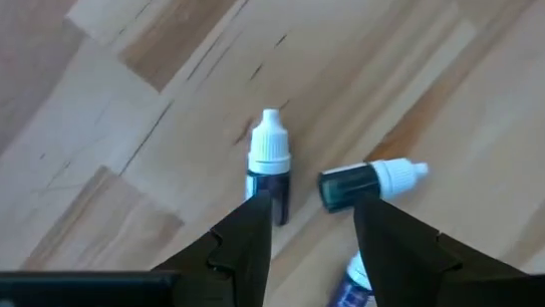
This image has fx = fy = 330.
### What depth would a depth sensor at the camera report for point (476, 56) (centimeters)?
14.4 cm

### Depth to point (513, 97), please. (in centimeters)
15.0 cm

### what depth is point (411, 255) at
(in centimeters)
6.8 cm

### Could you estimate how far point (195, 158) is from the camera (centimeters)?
14.3 cm

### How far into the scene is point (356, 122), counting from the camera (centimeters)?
14.6 cm

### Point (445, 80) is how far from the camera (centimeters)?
14.5 cm

